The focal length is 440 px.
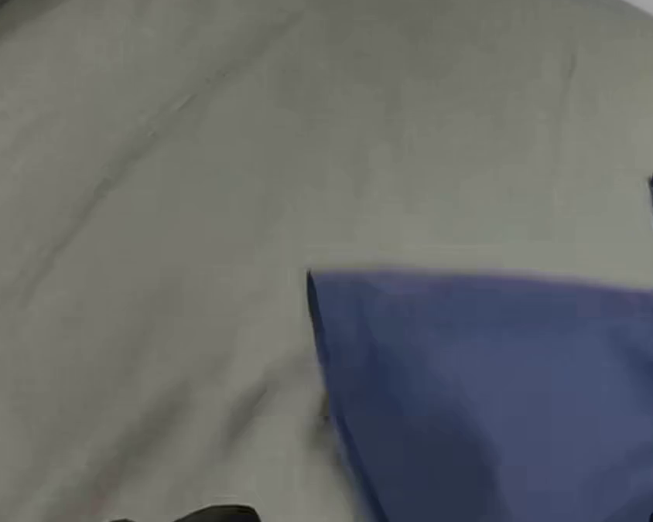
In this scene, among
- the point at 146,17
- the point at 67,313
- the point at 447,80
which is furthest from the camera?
the point at 146,17

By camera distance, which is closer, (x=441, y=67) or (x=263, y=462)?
(x=263, y=462)

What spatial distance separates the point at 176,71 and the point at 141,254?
186 millimetres

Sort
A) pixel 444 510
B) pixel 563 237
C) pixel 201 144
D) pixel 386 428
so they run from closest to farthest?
pixel 444 510 → pixel 386 428 → pixel 563 237 → pixel 201 144

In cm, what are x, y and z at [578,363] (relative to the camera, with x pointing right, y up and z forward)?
(11.9, -4.8, 18.1)

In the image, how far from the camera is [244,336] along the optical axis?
193 mm

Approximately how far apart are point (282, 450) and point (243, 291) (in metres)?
0.077

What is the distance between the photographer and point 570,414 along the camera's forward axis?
16.7 centimetres

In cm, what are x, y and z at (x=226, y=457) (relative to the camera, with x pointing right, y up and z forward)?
(-4.3, -7.4, 16.1)

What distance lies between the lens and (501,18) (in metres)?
0.462

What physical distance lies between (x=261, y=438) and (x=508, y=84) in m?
0.342

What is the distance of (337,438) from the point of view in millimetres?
165

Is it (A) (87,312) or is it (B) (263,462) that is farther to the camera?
(A) (87,312)

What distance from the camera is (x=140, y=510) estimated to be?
147 millimetres

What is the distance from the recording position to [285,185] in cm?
25.0

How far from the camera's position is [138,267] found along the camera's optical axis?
215 millimetres

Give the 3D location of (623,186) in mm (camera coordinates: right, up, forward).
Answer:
(216, 63, 274)

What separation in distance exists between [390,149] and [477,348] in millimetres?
144

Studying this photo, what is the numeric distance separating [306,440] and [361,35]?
35.3cm

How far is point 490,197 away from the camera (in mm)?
252

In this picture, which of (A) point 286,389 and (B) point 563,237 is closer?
(A) point 286,389

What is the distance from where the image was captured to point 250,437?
16.6cm

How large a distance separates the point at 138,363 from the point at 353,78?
9.97 inches
